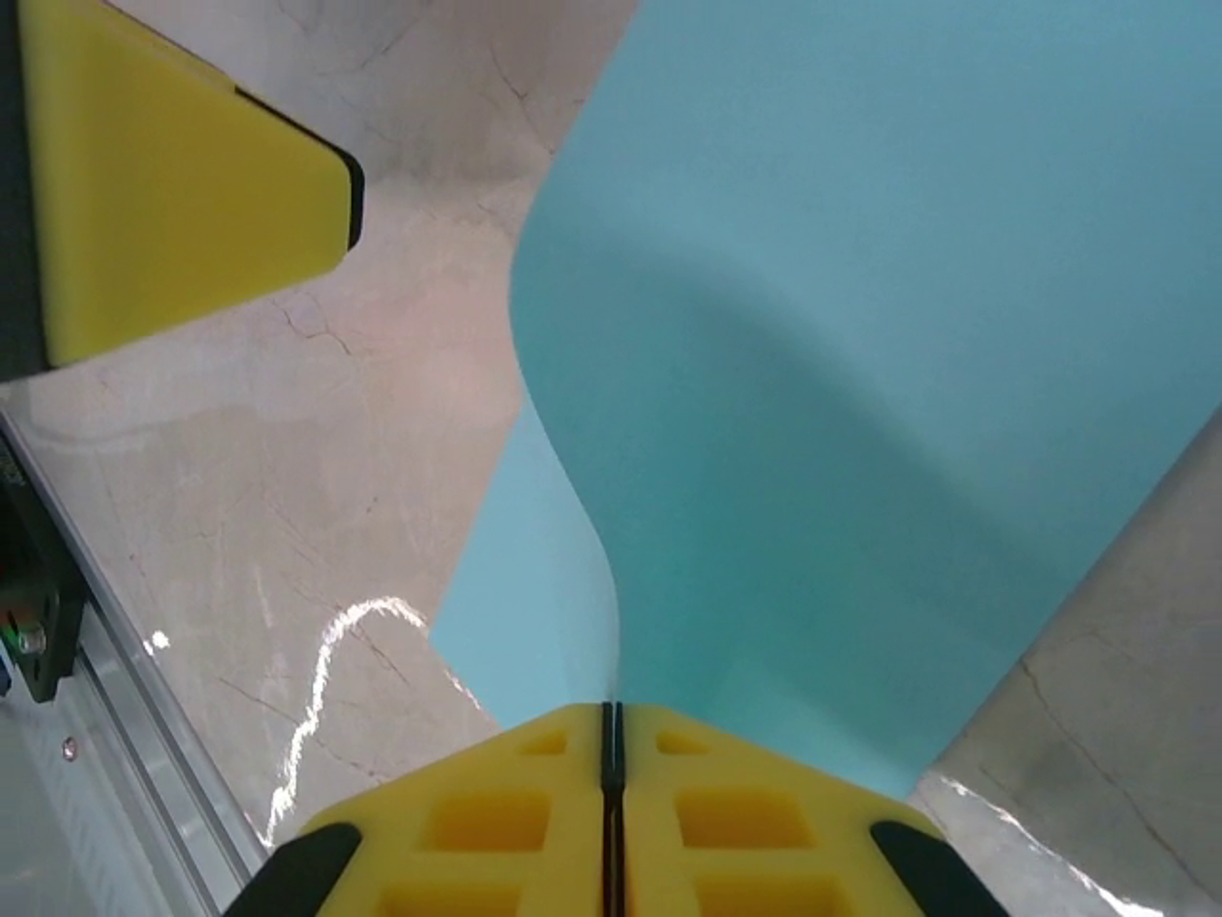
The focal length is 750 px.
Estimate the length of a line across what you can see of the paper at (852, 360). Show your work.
Actual size ≈ 11.3 cm
Edges: (510, 298), (1204, 424)
Size in the image = √((1204 - 510)² + (424 - 298)²) = 705 px
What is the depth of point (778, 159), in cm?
11.5
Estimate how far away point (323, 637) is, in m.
0.202
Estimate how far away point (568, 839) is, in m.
0.060
